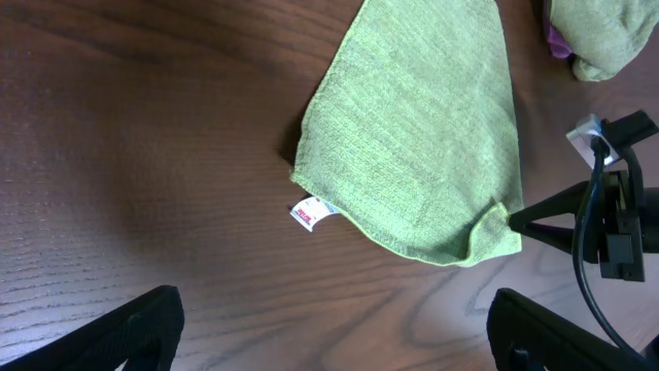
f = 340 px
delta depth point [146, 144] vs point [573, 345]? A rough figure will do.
around 5 in
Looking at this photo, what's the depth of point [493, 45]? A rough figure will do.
around 14 in
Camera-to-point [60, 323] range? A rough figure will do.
around 7 in
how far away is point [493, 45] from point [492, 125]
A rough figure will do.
around 3 in
